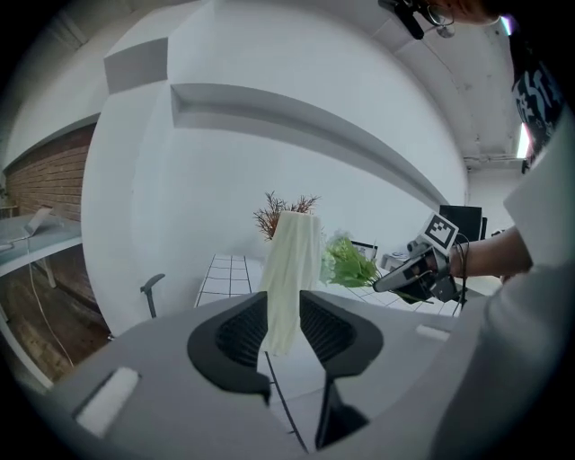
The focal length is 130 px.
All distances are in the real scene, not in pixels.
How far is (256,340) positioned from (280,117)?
859 mm

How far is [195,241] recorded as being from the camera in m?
0.601

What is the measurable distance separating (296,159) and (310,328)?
0.732 meters

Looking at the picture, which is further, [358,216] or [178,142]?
[358,216]

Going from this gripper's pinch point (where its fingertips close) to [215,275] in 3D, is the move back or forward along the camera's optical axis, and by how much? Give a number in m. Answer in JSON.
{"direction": "forward", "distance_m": 0.250}

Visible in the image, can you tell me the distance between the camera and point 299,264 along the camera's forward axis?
138 mm

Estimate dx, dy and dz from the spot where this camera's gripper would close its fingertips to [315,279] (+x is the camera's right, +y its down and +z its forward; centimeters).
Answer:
(2.7, 0.7, 4.2)

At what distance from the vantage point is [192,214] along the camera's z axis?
1.901 ft

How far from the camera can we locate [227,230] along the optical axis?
638 millimetres

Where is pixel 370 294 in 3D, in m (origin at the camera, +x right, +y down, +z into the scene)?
(0.273, 0.212, 0.370)

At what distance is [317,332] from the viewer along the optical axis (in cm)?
8.5

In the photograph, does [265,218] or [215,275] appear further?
[265,218]

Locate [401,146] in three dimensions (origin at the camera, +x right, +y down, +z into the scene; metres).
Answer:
(0.800, -0.566, 0.683)

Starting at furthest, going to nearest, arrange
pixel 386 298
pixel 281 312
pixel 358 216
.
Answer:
pixel 358 216, pixel 386 298, pixel 281 312

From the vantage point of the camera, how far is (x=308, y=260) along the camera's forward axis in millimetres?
141

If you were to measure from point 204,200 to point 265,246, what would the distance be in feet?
1.251

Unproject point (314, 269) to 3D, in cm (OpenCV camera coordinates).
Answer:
(3.3, 4.6, 14.9)

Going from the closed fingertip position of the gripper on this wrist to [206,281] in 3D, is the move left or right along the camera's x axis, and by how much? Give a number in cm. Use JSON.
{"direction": "left", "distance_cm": 22.0}

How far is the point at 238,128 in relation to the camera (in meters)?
0.567

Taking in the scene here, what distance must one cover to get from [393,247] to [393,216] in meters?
0.290

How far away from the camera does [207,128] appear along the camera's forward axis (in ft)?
1.724

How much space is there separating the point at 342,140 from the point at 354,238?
646mm

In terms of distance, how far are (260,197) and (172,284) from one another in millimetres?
686

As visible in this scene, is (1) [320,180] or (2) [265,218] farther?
(1) [320,180]

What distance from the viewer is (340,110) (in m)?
0.529

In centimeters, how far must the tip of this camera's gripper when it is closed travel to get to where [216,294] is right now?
26.3

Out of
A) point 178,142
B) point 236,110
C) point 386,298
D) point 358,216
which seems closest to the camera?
point 386,298
